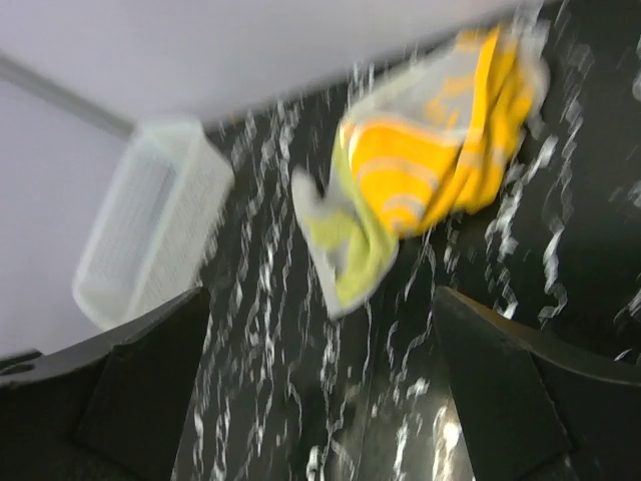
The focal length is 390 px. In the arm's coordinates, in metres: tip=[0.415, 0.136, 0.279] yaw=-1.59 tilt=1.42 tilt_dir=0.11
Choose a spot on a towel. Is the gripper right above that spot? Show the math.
Towel: pixel (426, 145)
Where the gripper would land: (518, 384)
Error right in the picture ≈ -0.019 m
Error up in the picture ≈ 0.227 m
Picture right, in the arm's axes = (cos(yaw), sin(yaw)) = (cos(-1.59), sin(-1.59)) = (-0.019, -1.000)
Picture up, in the arm's axes = (-sin(yaw), cos(yaw)) = (1.000, -0.019)
Move = error right * picture right + error up * picture up = -0.019 * (-0.019, -1.000) + 0.227 * (1.000, -0.019) = (0.227, 0.015) m
Goal = tip + move = (0.415, 0.136) + (0.227, 0.015) = (0.642, 0.151) m
Distance to move = sqrt(0.227^2 + 0.015^2) = 0.227 m
Lined up (within 0.02 m)? 0.227 >= 0.02, so no
